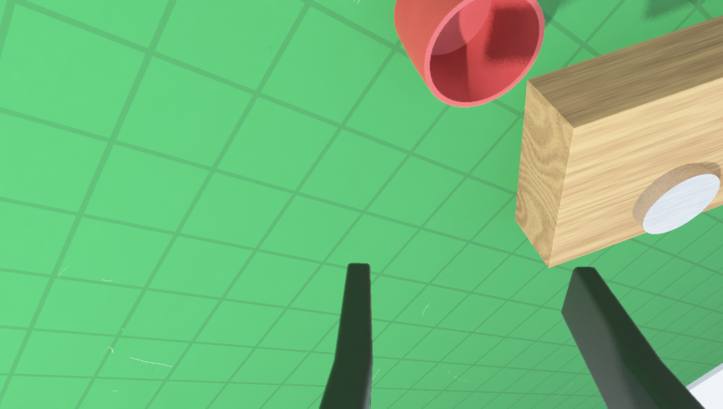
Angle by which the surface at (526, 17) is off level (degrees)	89°
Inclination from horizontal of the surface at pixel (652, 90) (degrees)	90°
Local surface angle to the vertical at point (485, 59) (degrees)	3°
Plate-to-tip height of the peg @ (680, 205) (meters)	0.010 m
